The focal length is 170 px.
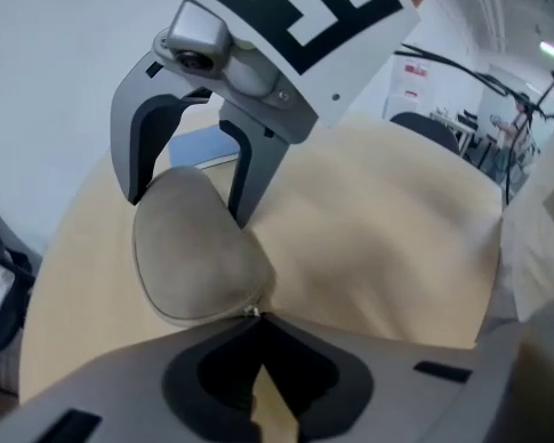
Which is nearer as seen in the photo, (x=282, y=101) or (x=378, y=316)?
(x=282, y=101)

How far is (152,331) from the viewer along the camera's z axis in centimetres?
8.2

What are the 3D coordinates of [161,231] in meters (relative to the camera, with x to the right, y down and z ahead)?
(-0.073, 0.005, 0.096)

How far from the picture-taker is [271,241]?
0.479ft

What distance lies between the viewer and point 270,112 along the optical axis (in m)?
0.086

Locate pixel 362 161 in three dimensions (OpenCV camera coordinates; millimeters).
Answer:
(145, -102, 274)

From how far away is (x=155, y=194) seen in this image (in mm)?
109

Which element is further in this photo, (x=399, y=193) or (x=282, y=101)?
(x=399, y=193)

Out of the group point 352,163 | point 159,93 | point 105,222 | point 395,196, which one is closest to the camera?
point 159,93

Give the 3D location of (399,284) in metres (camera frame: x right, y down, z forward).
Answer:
(0.101, 0.050, 0.121)

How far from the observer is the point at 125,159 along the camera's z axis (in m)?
0.088

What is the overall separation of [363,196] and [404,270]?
0.329 ft

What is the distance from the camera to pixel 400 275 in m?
0.127

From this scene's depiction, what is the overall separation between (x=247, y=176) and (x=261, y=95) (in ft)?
0.164

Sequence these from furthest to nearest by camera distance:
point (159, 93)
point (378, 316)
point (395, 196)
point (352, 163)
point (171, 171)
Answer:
point (352, 163), point (395, 196), point (171, 171), point (378, 316), point (159, 93)

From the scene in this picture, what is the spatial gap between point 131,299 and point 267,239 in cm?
12.0

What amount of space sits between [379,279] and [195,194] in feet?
0.514

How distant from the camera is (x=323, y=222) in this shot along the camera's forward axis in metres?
0.166

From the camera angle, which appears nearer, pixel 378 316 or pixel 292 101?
pixel 292 101

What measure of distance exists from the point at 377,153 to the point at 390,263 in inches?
10.17

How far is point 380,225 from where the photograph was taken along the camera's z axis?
0.551 feet

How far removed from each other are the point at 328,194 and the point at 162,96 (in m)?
0.180

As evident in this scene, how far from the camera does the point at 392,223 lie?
17.1 cm
